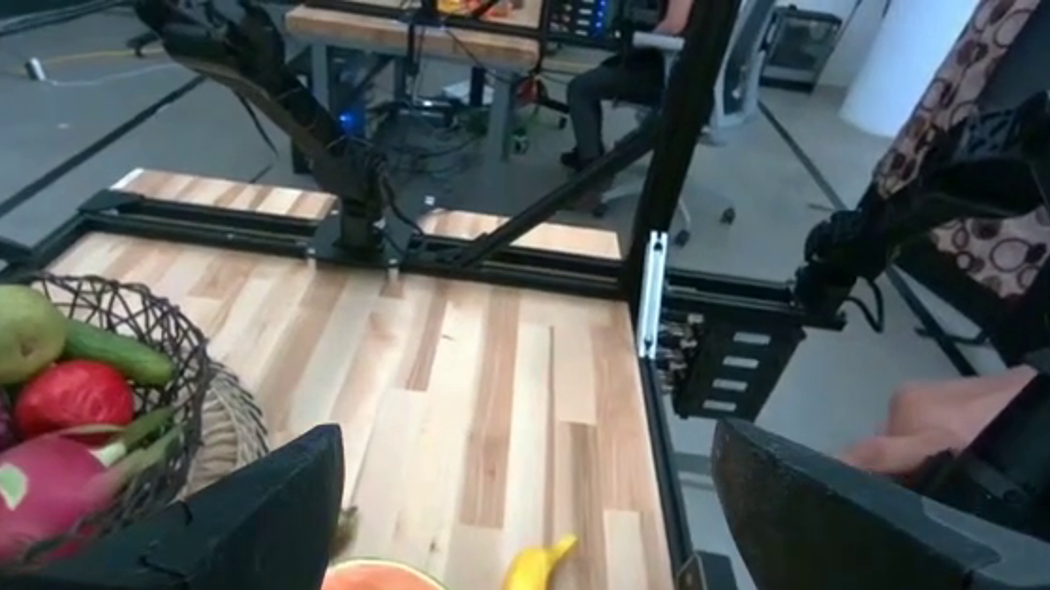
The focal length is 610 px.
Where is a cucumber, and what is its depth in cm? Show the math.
Location: (92, 344)
Endpoints: (68, 335), (171, 375)
Apparent size = √((171 − 68)² + (375 − 335)²) = 110 px
Real size ≈ 9.1 cm
Distance from the camera = focal length × real size ÷ apparent size = 610 × 9.1 ÷ 110 = 50.5 cm
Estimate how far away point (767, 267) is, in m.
2.659
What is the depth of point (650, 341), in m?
0.721
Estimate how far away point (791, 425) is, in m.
1.933
